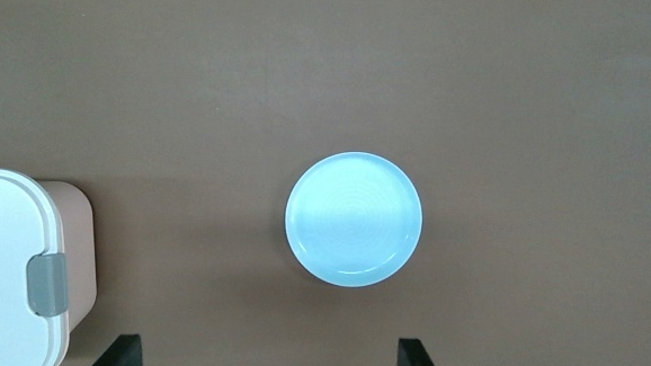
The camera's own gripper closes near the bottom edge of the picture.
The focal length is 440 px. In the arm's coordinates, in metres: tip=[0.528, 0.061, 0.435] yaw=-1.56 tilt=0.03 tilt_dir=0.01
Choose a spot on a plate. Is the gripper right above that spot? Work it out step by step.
Plate: pixel (353, 216)
Going straight down, the gripper lands at: (291, 206)
Gap right in the picture ~ 0.084 m
Gap up in the picture ~ -0.017 m
Picture right, in the arm's axes = (cos(yaw), sin(yaw)) = (cos(-1.56), sin(-1.56)) = (0.011, -1.000)
Picture up, in the arm's axes = (-sin(yaw), cos(yaw)) = (1.000, 0.011)
Move = gap right * picture right + gap up * picture up = 0.084 * (0.011, -1.000) + (-0.017) * (1.000, 0.011) = (-0.016, -0.084) m
New position = tip + move = (0.528, 0.061) + (-0.016, -0.084) = (0.512, -0.023) m
Distance to move = sqrt((-0.016)**2 + (-0.084)**2) = 0.086 m
Lined up (within 0.02 m)? 0.086 >= 0.02, so no
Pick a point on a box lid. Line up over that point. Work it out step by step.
Box lid: pixel (2, 275)
Going straight down, the gripper lands at: (291, 206)
Gap right in the picture ~ -0.302 m
Gap up in the picture ~ -0.051 m
Picture right, in the arm's axes = (cos(yaw), sin(yaw)) = (cos(-1.56), sin(-1.56)) = (0.011, -1.000)
Picture up, in the arm's axes = (-sin(yaw), cos(yaw)) = (1.000, 0.011)
Move = gap right * picture right + gap up * picture up = -0.302 * (0.011, -1.000) + (-0.051) * (1.000, 0.011) = (-0.054, 0.301) m
New position = tip + move = (0.528, 0.061) + (-0.054, 0.301) = (0.474, 0.362) m
Distance to move = sqrt((-0.054)**2 + 0.301**2) = 0.306 m
Already lined up (within 0.02 m)? 0.306 >= 0.02, so no
